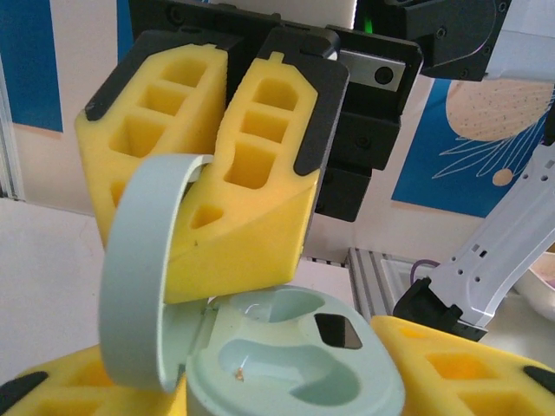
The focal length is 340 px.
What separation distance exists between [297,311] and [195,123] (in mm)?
51

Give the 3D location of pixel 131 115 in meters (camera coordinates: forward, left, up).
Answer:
(0.077, 0.034, 0.021)

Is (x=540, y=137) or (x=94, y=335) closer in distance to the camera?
(x=94, y=335)

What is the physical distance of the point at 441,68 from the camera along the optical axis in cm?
18.6

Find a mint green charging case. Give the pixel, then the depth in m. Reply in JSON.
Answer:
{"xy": [347, 381], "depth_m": 0.059}

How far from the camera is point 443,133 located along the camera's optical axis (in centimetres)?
60.7

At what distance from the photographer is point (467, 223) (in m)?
0.684

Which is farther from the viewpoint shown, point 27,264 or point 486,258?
point 27,264

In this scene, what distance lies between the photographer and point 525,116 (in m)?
0.586

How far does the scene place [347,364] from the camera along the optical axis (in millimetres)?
61

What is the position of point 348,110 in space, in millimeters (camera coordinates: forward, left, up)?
(120, -25, 34)

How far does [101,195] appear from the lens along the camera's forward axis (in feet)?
0.218

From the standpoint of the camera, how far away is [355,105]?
0.395 ft

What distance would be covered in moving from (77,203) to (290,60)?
76.8 cm

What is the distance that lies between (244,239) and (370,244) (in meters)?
0.688

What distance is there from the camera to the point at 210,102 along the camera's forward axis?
8.5cm

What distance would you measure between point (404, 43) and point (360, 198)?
0.056 metres

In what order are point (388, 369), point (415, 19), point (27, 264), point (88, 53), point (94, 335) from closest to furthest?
point (388, 369) → point (415, 19) → point (94, 335) → point (27, 264) → point (88, 53)
